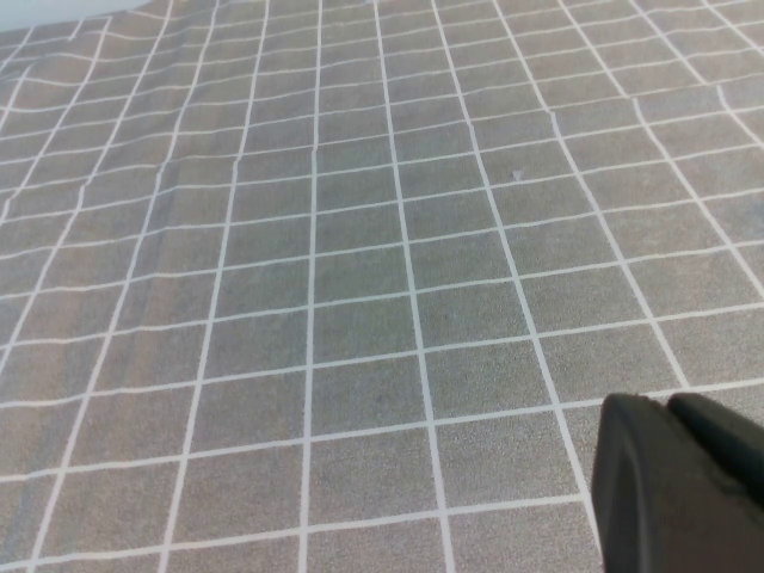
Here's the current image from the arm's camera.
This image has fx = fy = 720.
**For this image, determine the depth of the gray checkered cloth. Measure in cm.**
It's 35.8 centimeters away.

